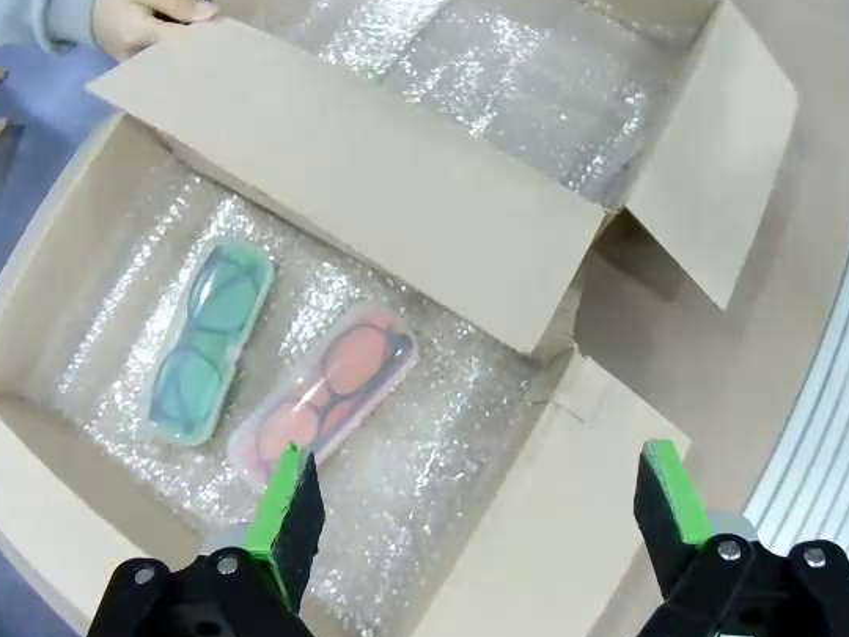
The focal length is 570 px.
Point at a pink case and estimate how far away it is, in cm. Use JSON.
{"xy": [367, 354], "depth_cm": 42.5}
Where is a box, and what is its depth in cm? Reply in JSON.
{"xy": [698, 186], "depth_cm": 37.0}
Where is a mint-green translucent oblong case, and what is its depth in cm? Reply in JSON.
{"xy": [224, 299], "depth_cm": 40.8}
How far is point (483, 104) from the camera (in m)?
0.473
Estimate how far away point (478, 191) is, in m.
0.350
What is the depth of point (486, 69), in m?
0.481
